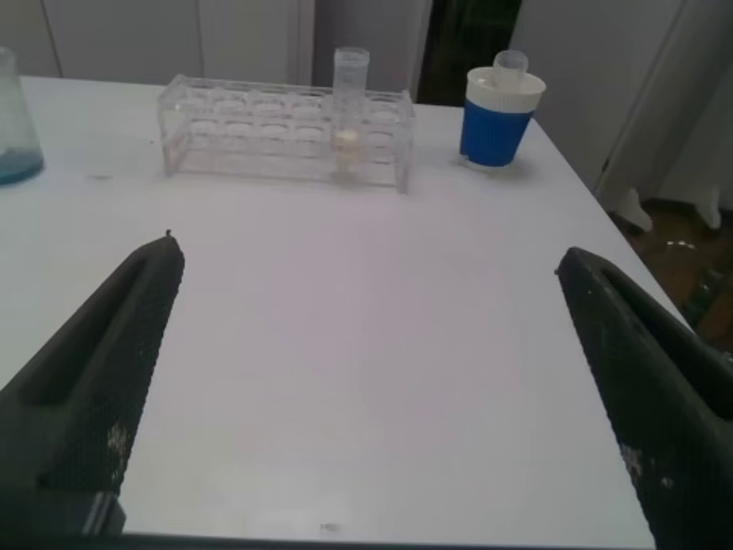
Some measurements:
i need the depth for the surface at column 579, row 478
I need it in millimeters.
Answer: About 277 millimeters
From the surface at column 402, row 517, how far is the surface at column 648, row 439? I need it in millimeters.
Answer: About 186 millimeters
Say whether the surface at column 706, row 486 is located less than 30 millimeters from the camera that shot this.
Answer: Nope
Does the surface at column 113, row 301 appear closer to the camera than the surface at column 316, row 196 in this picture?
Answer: Yep
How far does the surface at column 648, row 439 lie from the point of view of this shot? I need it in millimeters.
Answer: About 90 millimeters
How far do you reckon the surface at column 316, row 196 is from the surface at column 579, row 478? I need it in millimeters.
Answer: About 315 millimeters
